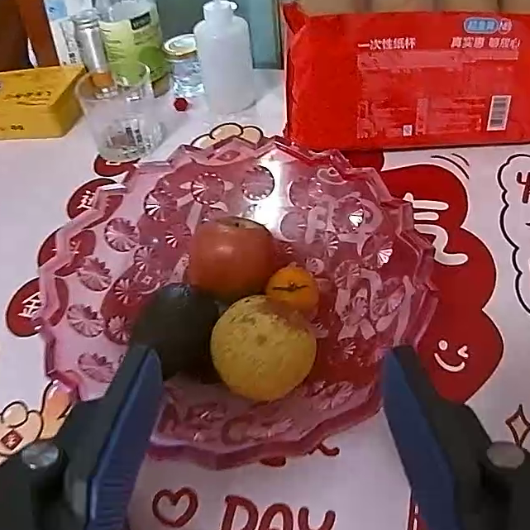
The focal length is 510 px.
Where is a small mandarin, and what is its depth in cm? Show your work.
Pixel: (292, 288)
Edges: (270, 276), (320, 300)
Span in the image = √((320 − 270)² + (300 − 276)²) = 55 px
Real span ≈ 4.0 cm
Distance from the camera = focal length × real span / span in the image = 510 × 4.0 / 55 = 37.1 cm
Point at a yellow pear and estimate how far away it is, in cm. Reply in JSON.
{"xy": [263, 348], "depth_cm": 29.4}
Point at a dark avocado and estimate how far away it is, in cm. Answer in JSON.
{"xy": [179, 327], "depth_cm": 32.4}
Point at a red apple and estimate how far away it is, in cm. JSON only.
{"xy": [230, 257], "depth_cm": 36.3}
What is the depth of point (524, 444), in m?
0.294
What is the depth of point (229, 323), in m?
0.312
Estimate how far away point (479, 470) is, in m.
0.075
